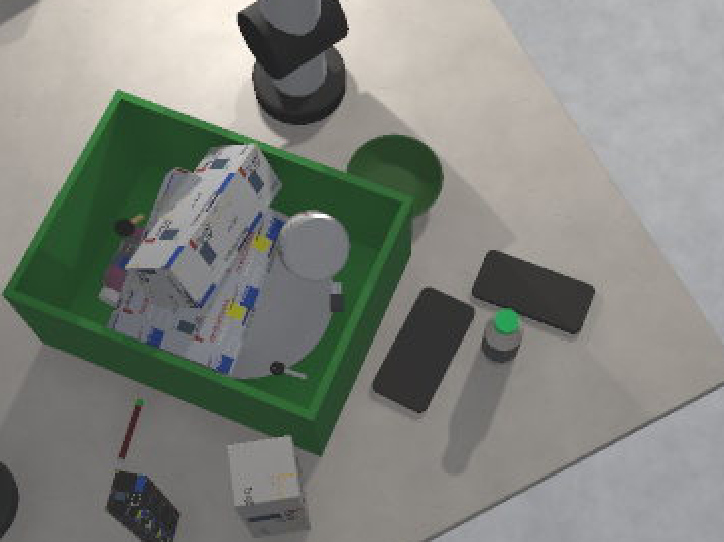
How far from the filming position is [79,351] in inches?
57.00

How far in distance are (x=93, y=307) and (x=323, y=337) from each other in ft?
1.013

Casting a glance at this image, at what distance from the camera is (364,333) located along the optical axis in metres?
1.390

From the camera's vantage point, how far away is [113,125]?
144.7 cm

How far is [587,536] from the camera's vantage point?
84.67 inches

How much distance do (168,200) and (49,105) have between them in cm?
37.4

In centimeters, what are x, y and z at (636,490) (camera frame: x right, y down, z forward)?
(53.0, 42.4, 218.4)

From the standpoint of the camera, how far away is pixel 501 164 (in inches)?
62.32

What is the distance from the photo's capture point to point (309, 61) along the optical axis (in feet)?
5.004

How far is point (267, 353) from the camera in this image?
1.469 meters

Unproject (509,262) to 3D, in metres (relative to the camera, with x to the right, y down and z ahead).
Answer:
(0.195, -0.010, 1.516)

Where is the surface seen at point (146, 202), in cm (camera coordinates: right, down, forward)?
(-29.5, -9.3, 156.8)

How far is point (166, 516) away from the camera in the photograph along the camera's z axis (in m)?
1.328

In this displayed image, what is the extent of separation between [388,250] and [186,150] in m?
0.327

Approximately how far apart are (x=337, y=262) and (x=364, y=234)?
11.4 centimetres

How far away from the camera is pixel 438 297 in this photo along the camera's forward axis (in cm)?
149.9
